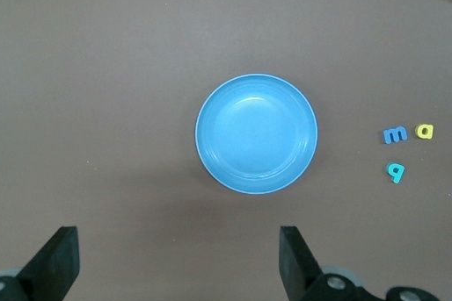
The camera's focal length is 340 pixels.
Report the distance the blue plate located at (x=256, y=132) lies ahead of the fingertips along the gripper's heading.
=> 41 cm
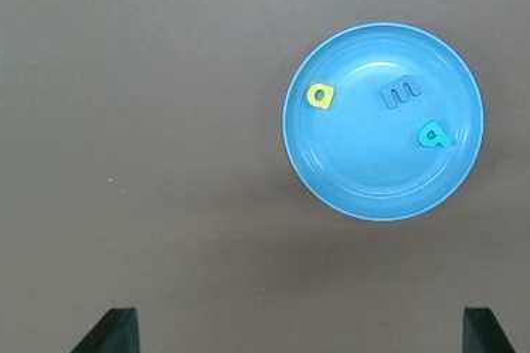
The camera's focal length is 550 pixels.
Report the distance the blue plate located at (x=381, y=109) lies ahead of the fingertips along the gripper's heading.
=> 40 cm
